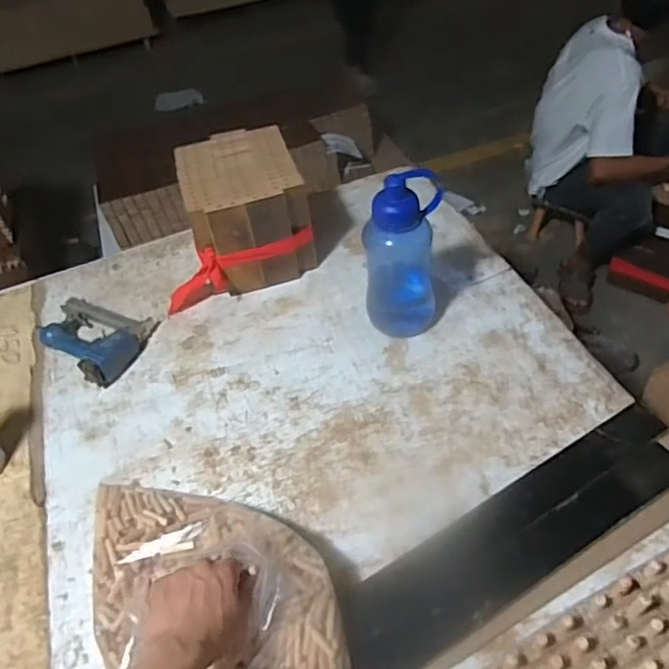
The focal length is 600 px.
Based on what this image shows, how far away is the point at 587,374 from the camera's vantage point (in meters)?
0.90

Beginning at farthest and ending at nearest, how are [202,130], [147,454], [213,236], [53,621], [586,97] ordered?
[202,130] > [586,97] > [213,236] > [147,454] > [53,621]

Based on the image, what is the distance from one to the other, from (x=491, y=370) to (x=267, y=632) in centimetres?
49.5

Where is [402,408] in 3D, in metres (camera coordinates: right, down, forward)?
(0.100, 0.109, 0.884)

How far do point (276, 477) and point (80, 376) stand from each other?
1.315 feet

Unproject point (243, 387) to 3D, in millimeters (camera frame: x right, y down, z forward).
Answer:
(-143, 83, 948)

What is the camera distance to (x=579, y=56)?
1.89m

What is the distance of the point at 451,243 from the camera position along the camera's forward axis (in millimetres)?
1124

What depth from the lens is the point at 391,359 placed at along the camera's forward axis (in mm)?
955

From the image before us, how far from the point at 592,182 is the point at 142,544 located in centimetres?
177.2

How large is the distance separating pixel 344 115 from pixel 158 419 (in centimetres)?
195.1

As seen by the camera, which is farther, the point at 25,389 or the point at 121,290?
the point at 121,290

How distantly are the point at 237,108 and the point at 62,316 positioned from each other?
175.7 cm

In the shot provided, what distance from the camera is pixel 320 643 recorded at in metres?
0.60

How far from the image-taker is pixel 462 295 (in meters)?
1.04

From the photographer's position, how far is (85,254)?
105.30 inches

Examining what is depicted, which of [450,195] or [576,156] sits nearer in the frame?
[576,156]

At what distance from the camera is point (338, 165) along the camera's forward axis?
2472 mm

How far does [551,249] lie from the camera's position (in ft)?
7.00

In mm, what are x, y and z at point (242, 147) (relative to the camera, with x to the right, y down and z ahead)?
(-165, -336, 1082)

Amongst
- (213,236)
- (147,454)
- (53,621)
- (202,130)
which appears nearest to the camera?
(53,621)

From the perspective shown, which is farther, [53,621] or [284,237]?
[284,237]

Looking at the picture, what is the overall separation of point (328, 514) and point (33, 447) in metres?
0.47
